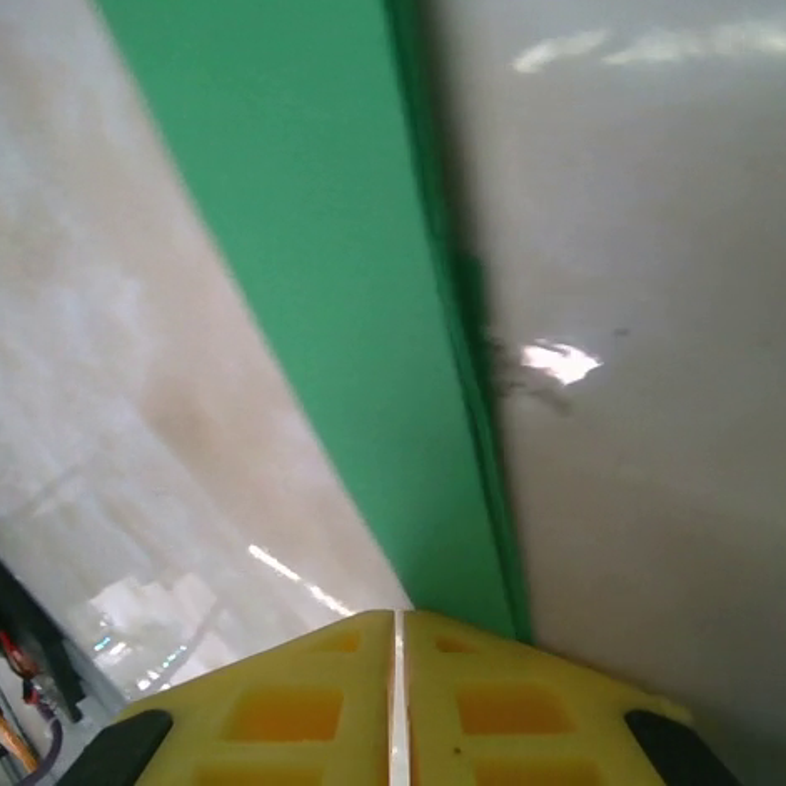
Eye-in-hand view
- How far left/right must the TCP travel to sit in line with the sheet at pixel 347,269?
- Left 0.006 m
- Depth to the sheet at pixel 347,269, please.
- Approximately 0.070 m
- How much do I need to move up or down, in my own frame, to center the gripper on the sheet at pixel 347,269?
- Up 0.054 m
